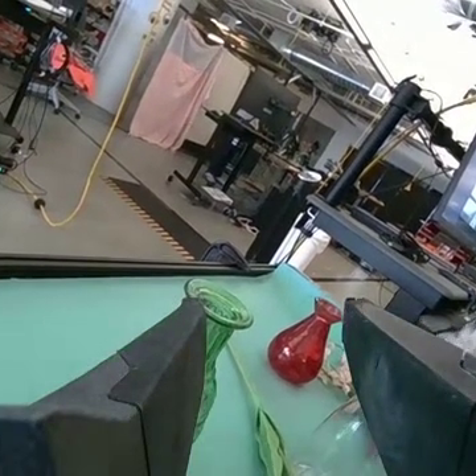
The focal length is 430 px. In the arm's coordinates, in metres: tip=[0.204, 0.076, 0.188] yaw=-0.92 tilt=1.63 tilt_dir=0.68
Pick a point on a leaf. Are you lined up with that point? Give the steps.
Leaf: at (269, 438)
Where the gripper would land if lowered straight down: below the picture
Offset right in the picture: about 0.134 m
Offset up in the picture: about 0.219 m
Picture right, in the arm's axes = (cos(yaw), sin(yaw)) = (cos(-0.92), sin(-0.92)) = (0.606, -0.796)
Picture up, in the arm's axes = (-sin(yaw), cos(yaw)) = (0.796, 0.606)
Move = offset right * picture right + offset up * picture up = 0.134 * (0.606, -0.796) + 0.219 * (0.796, 0.606) = (0.256, 0.026) m
Goal = tip + move = (0.204, 0.076) + (0.256, 0.026) = (0.460, 0.102) m
Distance to move = sqrt(0.256^2 + 0.026^2) = 0.257 m
Lined up (within 0.02 m)? 0.257 >= 0.02, so no
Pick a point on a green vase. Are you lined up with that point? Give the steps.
Green vase: at (228, 315)
Where the gripper would land if lowered straight down: below the picture
Offset right in the picture: about 0.024 m
Offset up in the picture: about 0.152 m
Picture right, in the arm's axes = (cos(yaw), sin(yaw)) = (cos(-0.92), sin(-0.92)) = (0.606, -0.796)
Picture up, in the arm's axes = (-sin(yaw), cos(yaw)) = (0.796, 0.606)
Move = offset right * picture right + offset up * picture up = 0.024 * (0.606, -0.796) + 0.152 * (0.796, 0.606) = (0.136, 0.073) m
Goal = tip + move = (0.204, 0.076) + (0.136, 0.073) = (0.340, 0.149) m
Distance to move = sqrt(0.136^2 + 0.073^2) = 0.154 m
Lined up (within 0.02 m)? 0.154 >= 0.02, so no
